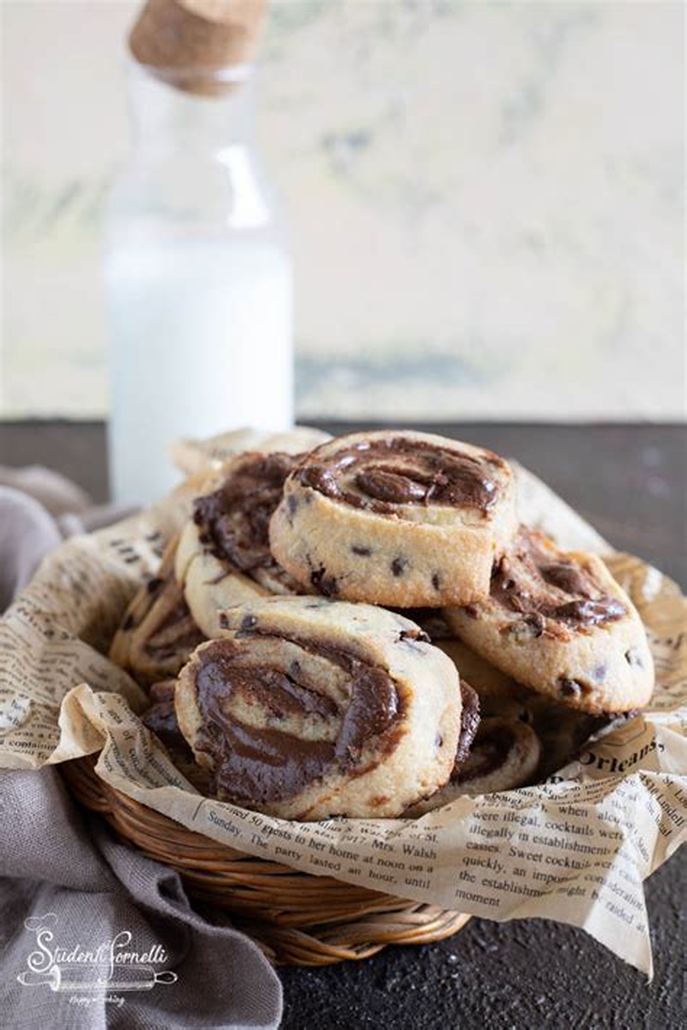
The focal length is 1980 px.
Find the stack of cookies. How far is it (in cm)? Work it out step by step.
Location: (376, 635)
Edges: (119, 630), (645, 639)
Size in pixels = √((645 - 119)² + (639 - 630)²) = 526 px
Actual size ≈ 14.0 cm
Depth = focal length × actual size / size in pixels = 1980 × 14.0 / 526 = 52.7 cm
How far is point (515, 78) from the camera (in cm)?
107.8
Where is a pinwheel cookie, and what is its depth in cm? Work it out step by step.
Location: (321, 710)
Edges: (176, 693), (460, 725)
Size in pixels = √((460 - 176)² + (725 - 693)²) = 286 px
Actual size ≈ 7.2 cm
Depth = focal length × actual size / size in pixels = 1980 × 7.2 / 286 = 49.8 cm
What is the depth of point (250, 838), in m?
0.484
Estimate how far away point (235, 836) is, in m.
0.485
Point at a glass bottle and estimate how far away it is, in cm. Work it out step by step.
Location: (192, 278)
Edges: (157, 496), (213, 74)
Size in pixels = √((213 - 157)² + (496 - 74)²) = 426 px
Actual size ≈ 17.4 cm
Depth = focal length × actual size / size in pixels = 1980 × 17.4 / 426 = 80.9 cm
